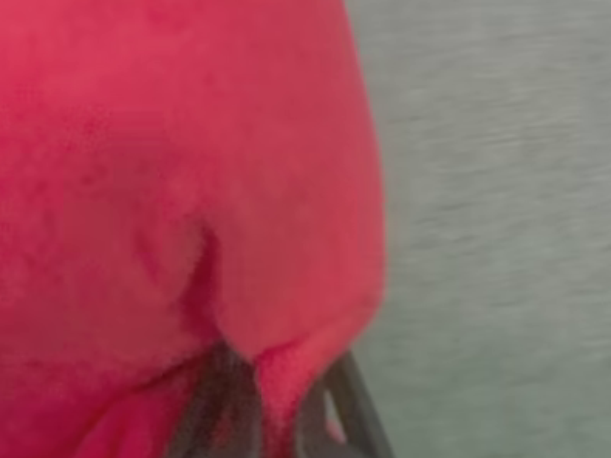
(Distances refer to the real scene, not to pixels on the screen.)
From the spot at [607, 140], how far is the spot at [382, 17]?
61 millimetres
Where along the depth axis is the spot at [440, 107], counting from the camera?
183 millimetres
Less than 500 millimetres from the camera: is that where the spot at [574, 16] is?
Yep
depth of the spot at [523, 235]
176 millimetres
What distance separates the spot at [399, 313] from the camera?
168 millimetres
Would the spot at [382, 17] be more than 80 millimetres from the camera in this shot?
Yep
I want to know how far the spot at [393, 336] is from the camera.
166 millimetres
